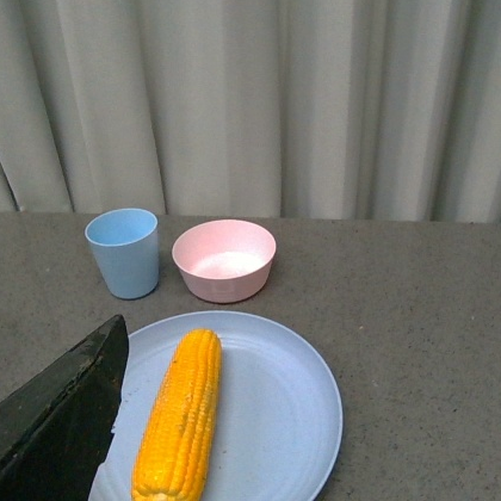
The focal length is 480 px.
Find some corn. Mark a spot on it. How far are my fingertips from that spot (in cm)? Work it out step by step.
Where the fingertips would meet: pixel (312, 327), depth ≈ 10.0 cm
Corn: pixel (174, 450), depth ≈ 32.4 cm
Ahead = object depth - fingertip depth = 32.4 - 10.0 = 22.4 cm
Right of the fingertips ≈ -7.7 cm
Down from the fingertips ≈ 13.6 cm
Distance = √(ahead² + right² + down²) = √(22.4² + (-7.7)² + 13.6²) = 27.3 cm
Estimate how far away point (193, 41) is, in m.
0.577
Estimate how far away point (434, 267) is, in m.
0.592
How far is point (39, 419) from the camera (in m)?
0.069
